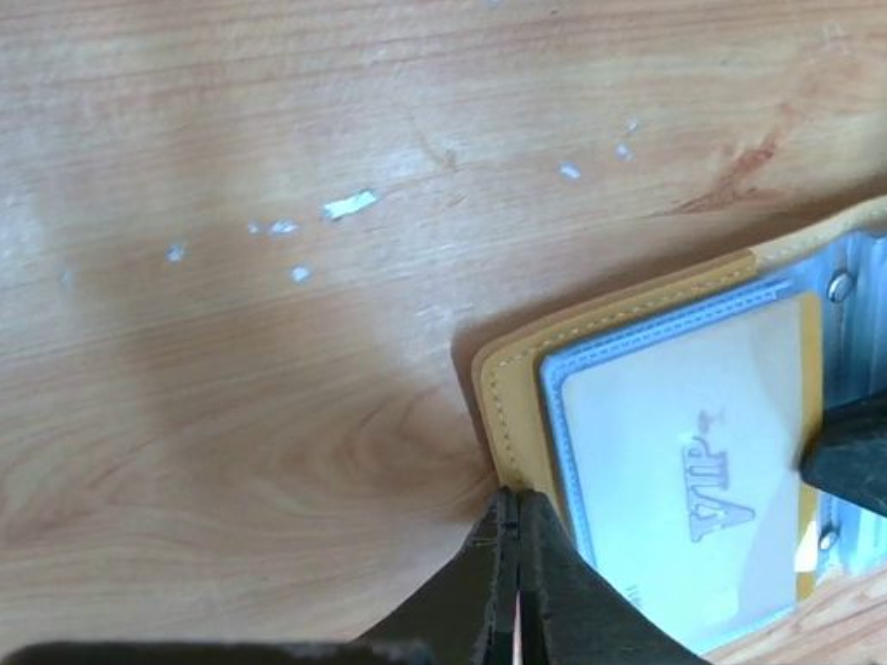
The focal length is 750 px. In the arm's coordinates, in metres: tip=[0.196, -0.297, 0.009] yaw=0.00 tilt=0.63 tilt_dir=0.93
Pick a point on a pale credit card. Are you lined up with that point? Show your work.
Pale credit card: pixel (678, 463)
Where the gripper would land if lowered vertically: (510, 498)
Offset right in the image ~ 0.033 m
Offset up in the image ~ 0.007 m
Image right, in the arm's axes = (cos(yaw), sin(yaw)) = (cos(0.00), sin(0.00)) = (1.000, 0.000)
Image up, in the arm's axes = (-sin(yaw), cos(yaw)) = (0.000, 1.000)
Move = offset right * image right + offset up * image up = 0.033 * (1.000, 0.000) + 0.007 * (0.000, 1.000) = (0.033, 0.007) m
New position = tip + move = (0.196, -0.297) + (0.033, 0.007) = (0.229, -0.290) m
Length of the move = sqrt(0.033**2 + 0.007**2) = 0.034 m
Lined up (within 0.02 m)? 0.034 >= 0.02, so no
